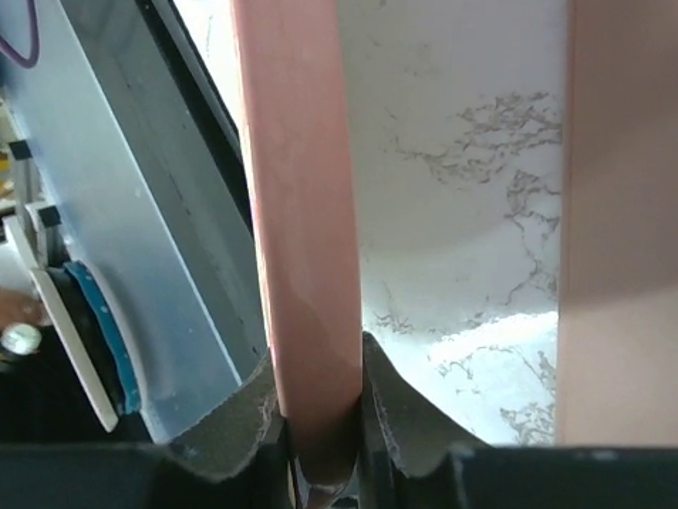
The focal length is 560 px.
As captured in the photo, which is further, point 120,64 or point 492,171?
point 120,64

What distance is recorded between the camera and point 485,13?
0.516 ft

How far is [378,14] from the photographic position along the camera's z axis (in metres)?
0.189

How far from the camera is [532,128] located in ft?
0.517

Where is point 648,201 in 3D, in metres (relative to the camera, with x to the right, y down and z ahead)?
(0.075, -0.013, 0.134)

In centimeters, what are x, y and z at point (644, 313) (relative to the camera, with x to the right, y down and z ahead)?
(7.9, 1.5, 14.4)

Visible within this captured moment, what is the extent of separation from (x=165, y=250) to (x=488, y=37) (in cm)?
34.6

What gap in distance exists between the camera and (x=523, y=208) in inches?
6.63

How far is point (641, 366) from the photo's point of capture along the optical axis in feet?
0.489

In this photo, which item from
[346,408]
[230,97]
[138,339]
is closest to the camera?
[346,408]

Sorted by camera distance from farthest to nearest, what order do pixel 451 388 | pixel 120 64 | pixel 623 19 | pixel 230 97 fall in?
pixel 120 64 → pixel 230 97 → pixel 451 388 → pixel 623 19

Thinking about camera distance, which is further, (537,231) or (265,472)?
(537,231)

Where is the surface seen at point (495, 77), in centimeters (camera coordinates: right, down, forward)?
(4.5, -5.1, 16.1)

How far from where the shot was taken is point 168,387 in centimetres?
60.0

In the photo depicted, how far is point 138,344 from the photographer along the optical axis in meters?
0.640

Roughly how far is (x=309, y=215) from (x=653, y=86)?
9.1 cm

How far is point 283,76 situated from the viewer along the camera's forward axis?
8.0cm

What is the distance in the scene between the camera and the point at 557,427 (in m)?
0.184

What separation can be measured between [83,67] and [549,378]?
0.441 m

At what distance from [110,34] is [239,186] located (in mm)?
164

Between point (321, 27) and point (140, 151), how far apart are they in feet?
1.194

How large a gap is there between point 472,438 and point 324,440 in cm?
2.9

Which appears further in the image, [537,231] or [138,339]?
[138,339]
